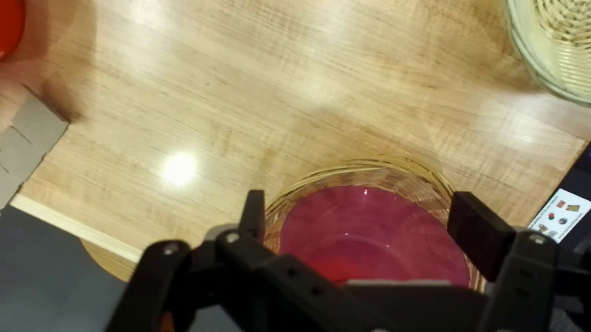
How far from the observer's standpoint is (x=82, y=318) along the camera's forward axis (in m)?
1.89

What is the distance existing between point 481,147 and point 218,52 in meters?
0.23

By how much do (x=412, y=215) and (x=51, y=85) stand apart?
34.4 cm

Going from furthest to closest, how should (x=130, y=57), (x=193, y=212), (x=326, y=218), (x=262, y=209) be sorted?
(x=193, y=212)
(x=130, y=57)
(x=326, y=218)
(x=262, y=209)

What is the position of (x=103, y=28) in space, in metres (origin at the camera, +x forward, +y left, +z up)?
(0.294, 0.167, 0.120)

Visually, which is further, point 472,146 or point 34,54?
point 34,54

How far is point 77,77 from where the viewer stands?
0.31 meters

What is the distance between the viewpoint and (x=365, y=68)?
0.876ft

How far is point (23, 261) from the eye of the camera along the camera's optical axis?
1811 millimetres

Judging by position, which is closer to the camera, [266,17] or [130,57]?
[266,17]

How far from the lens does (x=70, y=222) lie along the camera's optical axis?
0.36 meters

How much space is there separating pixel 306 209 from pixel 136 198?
0.18 metres

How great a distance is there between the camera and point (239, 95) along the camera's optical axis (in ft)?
0.95

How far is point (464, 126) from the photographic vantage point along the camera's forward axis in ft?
0.88

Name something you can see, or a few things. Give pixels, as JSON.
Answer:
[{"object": "bowl", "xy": [369, 226]}]

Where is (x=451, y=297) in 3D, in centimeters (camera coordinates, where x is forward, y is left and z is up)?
(8.9, -4.1, -3.5)

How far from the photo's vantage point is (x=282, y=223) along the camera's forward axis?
0.857 feet

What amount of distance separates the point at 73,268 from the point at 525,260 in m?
2.13
